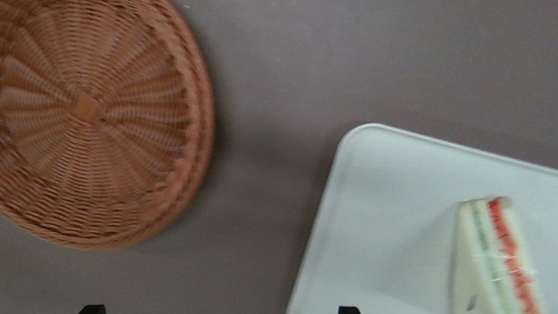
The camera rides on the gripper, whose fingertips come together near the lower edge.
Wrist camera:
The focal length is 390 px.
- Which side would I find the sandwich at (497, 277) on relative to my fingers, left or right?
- Right, as far as I can tell.
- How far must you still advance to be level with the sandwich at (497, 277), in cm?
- Approx. 19.0cm.
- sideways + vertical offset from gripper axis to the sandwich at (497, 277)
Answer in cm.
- You'd move 24.0cm to the right and 6.6cm down.
